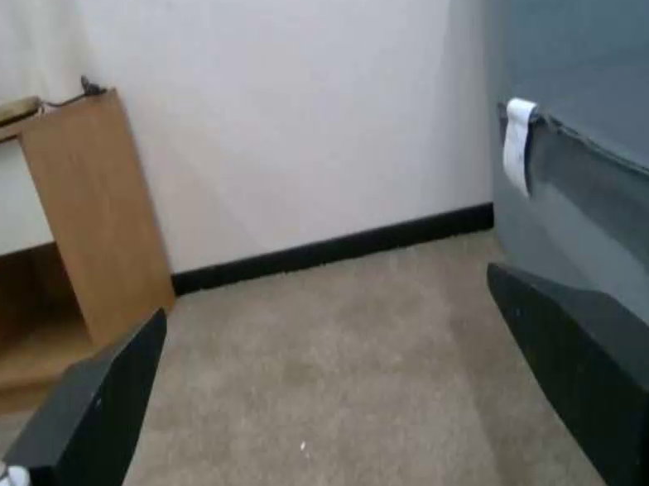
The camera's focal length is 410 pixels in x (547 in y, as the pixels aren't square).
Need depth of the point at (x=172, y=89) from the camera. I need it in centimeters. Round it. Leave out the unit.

90

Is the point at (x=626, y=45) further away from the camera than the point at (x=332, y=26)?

No

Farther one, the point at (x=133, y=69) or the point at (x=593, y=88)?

point at (x=133, y=69)

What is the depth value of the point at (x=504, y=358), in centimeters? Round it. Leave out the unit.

66

